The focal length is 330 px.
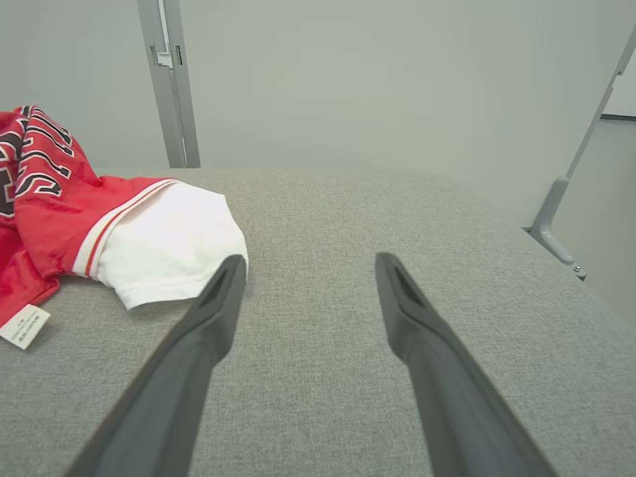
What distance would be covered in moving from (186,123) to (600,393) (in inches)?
30.91

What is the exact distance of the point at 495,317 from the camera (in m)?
0.265

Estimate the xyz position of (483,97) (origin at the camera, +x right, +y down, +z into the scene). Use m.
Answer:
(0.383, -0.326, 0.768)

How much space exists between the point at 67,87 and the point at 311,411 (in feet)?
2.646

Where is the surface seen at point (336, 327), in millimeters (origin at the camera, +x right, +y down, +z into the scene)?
(13, 64, 236)

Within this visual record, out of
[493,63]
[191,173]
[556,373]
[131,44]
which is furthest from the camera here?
[493,63]

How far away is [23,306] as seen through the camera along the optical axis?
21.1 cm

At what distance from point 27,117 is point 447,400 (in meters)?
0.402

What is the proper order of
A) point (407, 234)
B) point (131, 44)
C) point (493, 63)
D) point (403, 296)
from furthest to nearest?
point (493, 63) → point (131, 44) → point (407, 234) → point (403, 296)

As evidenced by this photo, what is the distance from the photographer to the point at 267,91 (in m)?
0.705

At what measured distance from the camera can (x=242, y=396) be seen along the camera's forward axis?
19.1 centimetres

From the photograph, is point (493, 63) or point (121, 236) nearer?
point (121, 236)

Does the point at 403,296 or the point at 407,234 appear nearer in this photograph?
the point at 403,296

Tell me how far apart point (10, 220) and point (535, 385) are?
41.7 cm

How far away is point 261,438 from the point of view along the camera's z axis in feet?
0.574

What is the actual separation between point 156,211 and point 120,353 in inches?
4.34

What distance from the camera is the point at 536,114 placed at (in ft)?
2.641

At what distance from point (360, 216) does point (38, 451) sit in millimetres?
319

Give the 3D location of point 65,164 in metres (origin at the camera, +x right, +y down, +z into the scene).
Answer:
(-0.248, -0.073, 0.301)

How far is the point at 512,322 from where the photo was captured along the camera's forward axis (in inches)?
10.33

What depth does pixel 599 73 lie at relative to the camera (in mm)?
765

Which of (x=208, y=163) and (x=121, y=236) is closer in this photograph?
(x=121, y=236)

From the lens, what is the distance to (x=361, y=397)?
0.650 ft
